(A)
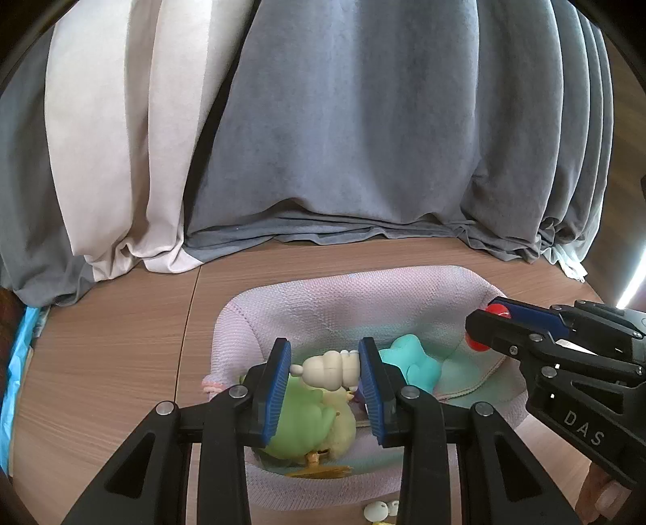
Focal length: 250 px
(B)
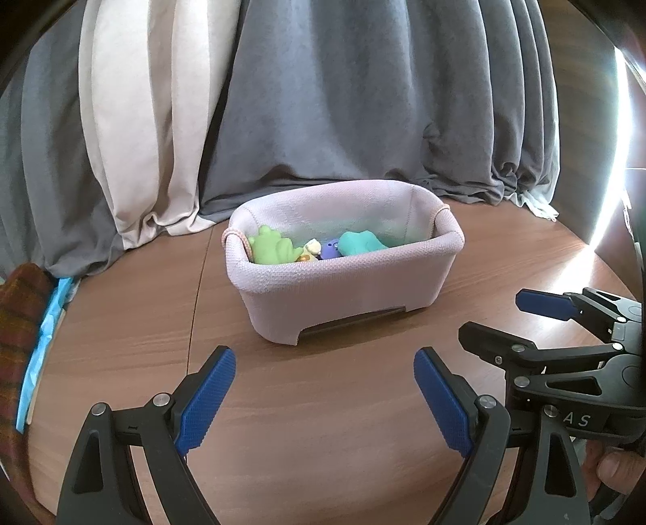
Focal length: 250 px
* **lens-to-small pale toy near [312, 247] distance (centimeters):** 28.9
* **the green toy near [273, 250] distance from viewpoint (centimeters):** 22.3
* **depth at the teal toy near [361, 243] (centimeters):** 27.8
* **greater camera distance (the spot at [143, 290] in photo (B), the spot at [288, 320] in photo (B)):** spot at [143, 290] in photo (B)
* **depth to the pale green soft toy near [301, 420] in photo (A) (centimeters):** 12.2
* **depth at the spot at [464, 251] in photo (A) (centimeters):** 44.2
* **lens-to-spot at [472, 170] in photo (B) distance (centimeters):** 45.6
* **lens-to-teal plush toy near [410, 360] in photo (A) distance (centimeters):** 18.8
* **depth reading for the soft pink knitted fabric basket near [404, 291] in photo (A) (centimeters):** 19.2
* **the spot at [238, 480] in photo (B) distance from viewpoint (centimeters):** 15.3
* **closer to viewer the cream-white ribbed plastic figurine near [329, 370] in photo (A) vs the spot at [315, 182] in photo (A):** cream-white ribbed plastic figurine near [329, 370] in photo (A)
